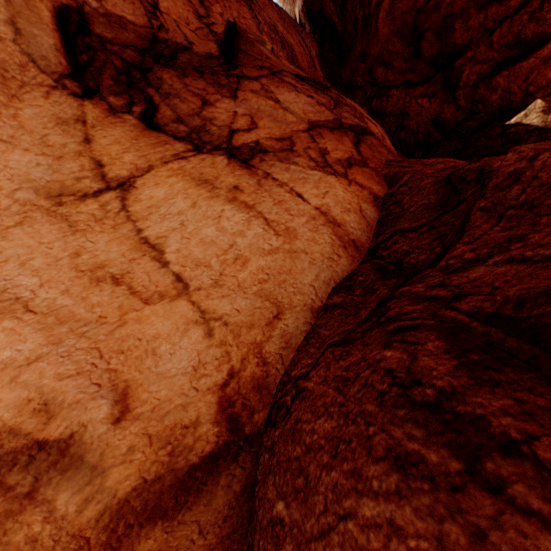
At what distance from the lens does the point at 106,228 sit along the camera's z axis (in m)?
3.14

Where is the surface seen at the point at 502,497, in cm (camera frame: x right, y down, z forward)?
(90, 88, 109)

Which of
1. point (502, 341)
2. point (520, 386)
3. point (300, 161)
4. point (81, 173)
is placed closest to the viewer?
point (520, 386)

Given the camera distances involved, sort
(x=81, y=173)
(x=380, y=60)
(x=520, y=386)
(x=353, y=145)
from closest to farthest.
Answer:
(x=520, y=386)
(x=81, y=173)
(x=353, y=145)
(x=380, y=60)

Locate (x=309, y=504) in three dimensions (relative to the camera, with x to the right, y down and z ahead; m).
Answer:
(0.24, 1.58, 1.91)

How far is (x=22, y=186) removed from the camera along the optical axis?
313cm

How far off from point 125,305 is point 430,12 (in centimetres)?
1379

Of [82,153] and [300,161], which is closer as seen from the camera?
[82,153]

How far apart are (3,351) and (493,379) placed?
12.2 ft

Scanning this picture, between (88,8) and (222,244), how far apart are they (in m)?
4.24

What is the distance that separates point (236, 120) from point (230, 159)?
39.2 inches

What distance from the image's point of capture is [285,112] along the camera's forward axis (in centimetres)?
484

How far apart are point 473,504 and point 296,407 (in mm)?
1610

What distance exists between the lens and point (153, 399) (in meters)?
2.81

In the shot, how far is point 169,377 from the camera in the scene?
2.89 meters

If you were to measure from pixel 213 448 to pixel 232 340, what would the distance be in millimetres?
1138

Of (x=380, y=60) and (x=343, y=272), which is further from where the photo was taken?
(x=380, y=60)

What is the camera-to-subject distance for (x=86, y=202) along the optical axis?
322 centimetres

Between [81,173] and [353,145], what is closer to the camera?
[81,173]

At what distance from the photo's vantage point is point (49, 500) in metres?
2.56

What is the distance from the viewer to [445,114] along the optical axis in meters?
11.2

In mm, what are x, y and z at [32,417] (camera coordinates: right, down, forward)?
(-2202, 1290, 2494)

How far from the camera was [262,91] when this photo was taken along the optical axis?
5.09 metres
